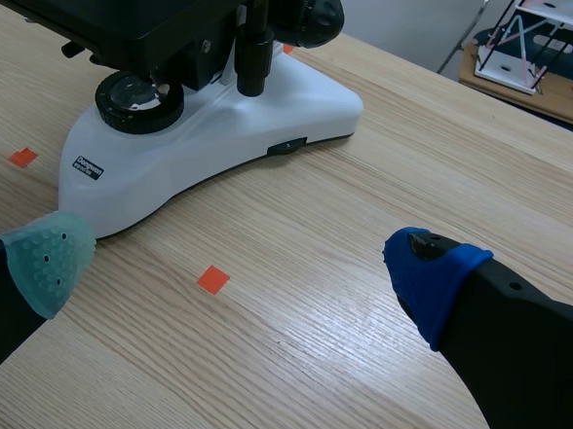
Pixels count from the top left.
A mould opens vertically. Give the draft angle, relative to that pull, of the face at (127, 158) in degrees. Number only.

65

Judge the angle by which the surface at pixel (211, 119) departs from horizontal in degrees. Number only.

34

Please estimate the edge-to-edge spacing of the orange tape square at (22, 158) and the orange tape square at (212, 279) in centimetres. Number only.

20

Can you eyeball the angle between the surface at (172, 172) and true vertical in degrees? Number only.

4

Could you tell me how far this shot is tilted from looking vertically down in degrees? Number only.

34

